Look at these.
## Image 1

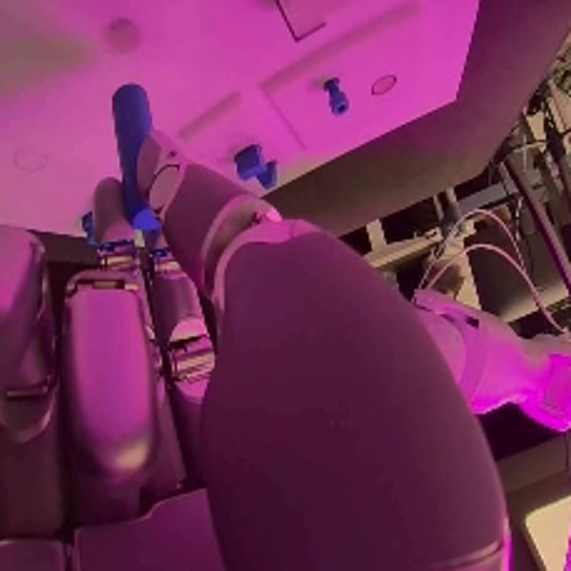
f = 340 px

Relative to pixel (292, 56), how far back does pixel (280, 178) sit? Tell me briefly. Approximately 159 mm.
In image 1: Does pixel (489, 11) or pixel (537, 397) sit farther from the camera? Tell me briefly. Pixel (537, 397) sits farther back.
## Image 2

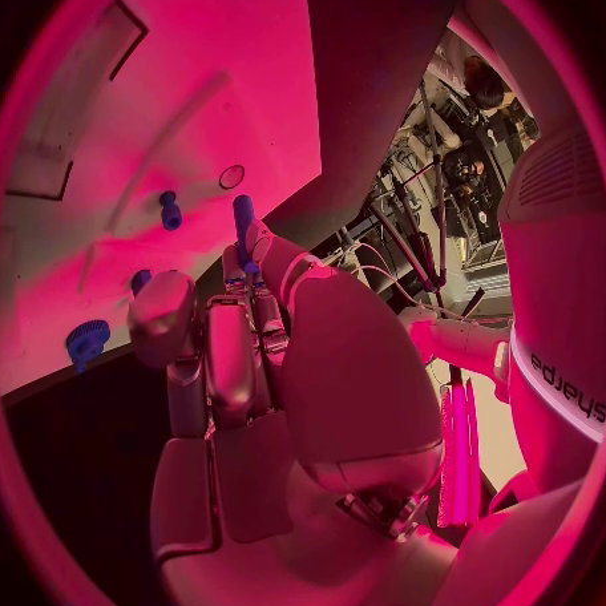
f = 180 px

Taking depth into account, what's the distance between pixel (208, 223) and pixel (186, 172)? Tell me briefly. About 70 mm, straight-line.
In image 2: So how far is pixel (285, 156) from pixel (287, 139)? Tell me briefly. Roughly 19 mm in a straight line.
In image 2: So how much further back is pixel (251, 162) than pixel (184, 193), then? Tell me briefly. Estimated 25 mm.
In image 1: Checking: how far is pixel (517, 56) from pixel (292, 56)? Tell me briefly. The distance is about 255 mm.
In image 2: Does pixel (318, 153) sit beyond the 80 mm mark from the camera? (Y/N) Y
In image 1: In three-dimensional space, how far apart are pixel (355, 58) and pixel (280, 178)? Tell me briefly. Around 161 mm.
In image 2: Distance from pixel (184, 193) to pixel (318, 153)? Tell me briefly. They're about 144 mm apart.
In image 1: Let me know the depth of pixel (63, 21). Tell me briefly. Roughly 109 mm from the viewpoint.
